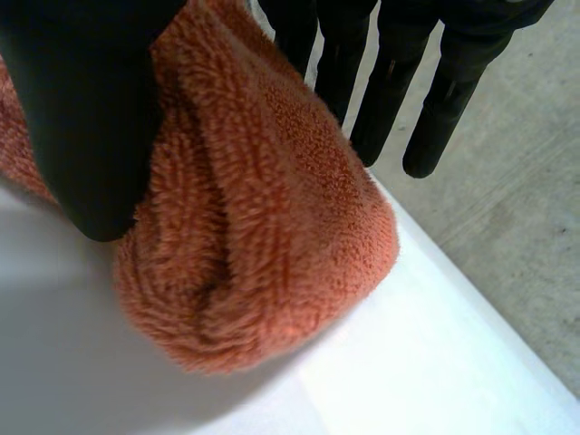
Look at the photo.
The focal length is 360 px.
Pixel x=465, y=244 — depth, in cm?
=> around 60.1cm
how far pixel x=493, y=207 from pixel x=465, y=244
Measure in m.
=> around 0.075m
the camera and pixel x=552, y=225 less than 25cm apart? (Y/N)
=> N
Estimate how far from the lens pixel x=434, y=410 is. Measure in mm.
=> around 188mm
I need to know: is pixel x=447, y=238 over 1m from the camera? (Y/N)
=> N
